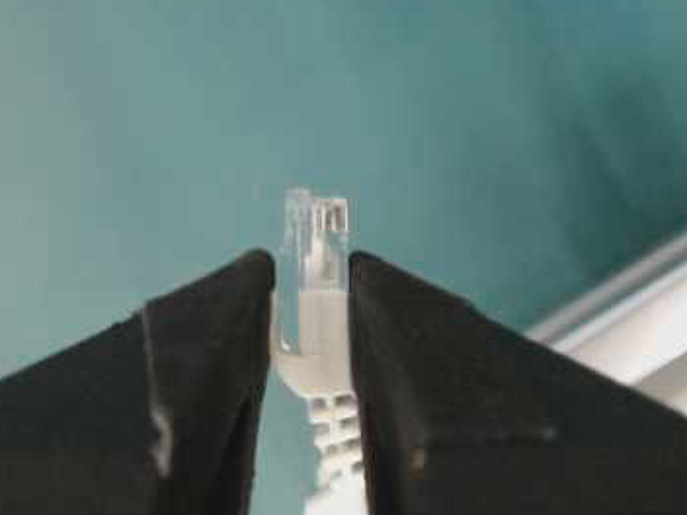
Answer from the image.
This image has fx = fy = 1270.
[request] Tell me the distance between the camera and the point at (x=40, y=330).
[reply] 24.7 cm.
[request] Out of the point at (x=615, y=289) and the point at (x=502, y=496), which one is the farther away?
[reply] The point at (x=615, y=289).
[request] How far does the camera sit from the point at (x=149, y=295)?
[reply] 24.3 cm.
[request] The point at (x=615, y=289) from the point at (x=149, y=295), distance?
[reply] 8.7 cm.
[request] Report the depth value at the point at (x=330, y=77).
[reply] 23.3 cm.
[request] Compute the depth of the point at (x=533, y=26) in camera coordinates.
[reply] 22.8 cm.
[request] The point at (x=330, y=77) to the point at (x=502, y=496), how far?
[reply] 16.2 cm.
